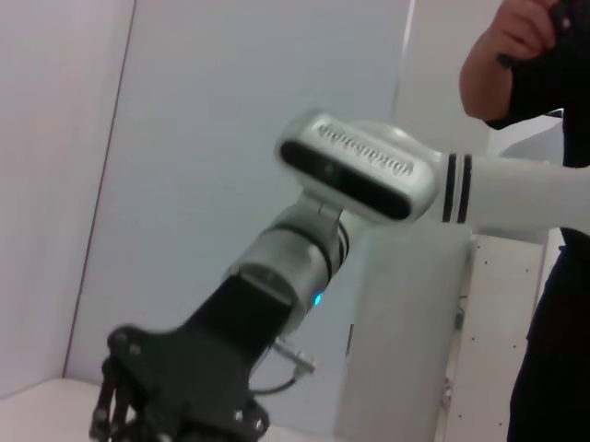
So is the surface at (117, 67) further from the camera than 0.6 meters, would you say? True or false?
true
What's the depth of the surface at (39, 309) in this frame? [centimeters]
~71.2 centimeters
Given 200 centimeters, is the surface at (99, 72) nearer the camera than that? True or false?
true
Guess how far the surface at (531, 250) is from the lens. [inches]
~72.2 inches
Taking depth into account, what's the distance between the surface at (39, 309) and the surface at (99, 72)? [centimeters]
~32.2 centimeters
